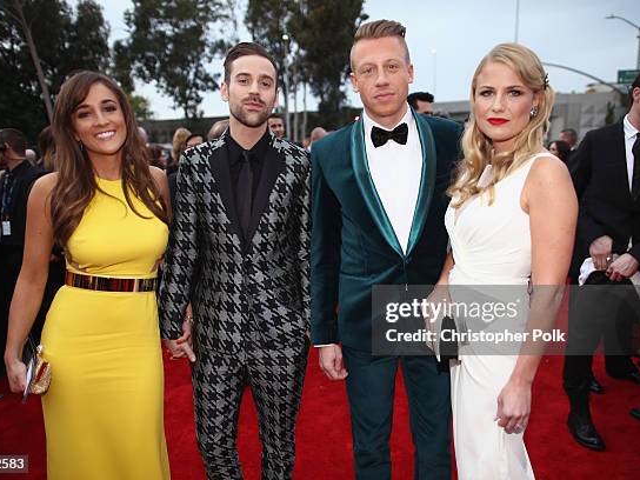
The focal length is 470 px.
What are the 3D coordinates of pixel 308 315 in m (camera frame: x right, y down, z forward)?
(-0.05, 0.37, 2.26)

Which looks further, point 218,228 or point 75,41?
point 75,41

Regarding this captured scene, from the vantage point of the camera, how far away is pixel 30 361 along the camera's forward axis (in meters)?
2.02

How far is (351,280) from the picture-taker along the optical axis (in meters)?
2.13

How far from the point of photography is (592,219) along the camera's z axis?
3376 millimetres

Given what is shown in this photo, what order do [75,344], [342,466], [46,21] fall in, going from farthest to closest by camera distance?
1. [46,21]
2. [342,466]
3. [75,344]

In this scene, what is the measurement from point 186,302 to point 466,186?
136 cm

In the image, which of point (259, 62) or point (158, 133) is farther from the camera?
point (158, 133)

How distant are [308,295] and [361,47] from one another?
1.17 meters

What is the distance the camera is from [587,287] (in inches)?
132

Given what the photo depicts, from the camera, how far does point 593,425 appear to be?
331 cm

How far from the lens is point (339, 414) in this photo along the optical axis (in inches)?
146

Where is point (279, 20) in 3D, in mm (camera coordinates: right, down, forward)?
(-2414, -12992, 27678)

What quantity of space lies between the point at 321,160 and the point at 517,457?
1.41 metres

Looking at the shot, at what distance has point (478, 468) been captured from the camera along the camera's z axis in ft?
5.81

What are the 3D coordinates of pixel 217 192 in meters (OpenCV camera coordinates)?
(-0.47, -0.22, 2.12)

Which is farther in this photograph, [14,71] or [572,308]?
[14,71]

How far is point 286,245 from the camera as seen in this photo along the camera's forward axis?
2223mm

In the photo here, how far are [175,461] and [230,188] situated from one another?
2038 mm

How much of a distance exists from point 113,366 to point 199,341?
1.28 feet

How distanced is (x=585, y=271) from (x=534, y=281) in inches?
84.6

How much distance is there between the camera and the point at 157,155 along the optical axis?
335 inches

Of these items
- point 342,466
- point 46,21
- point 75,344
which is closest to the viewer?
point 75,344
